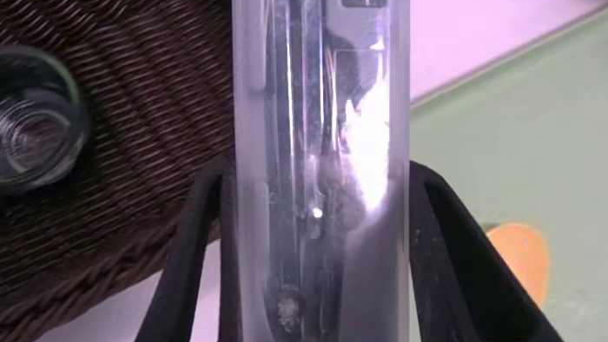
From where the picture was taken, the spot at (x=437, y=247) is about 126 millimetres away.
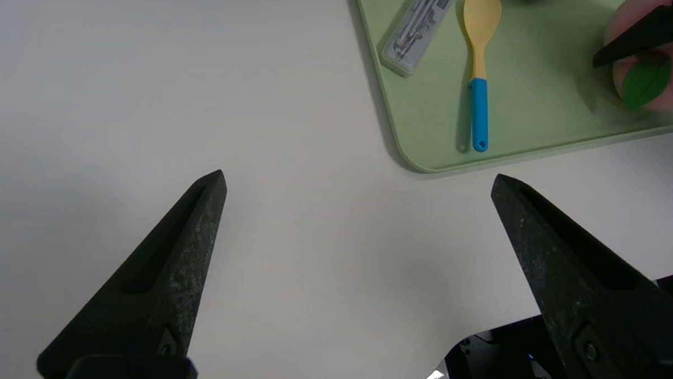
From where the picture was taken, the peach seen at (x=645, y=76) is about 346 millimetres away.
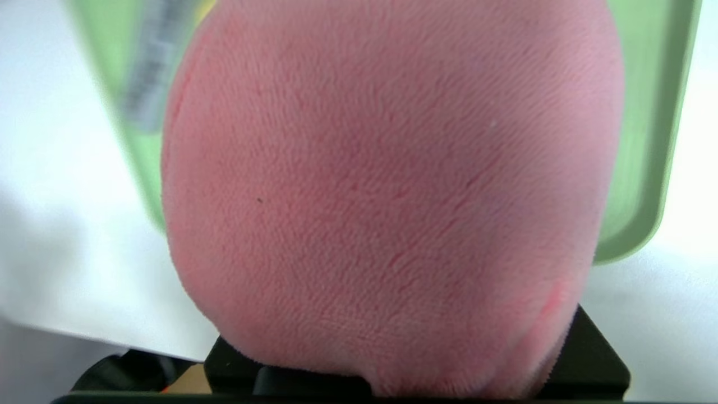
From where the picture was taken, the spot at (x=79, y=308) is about 466 millimetres away.
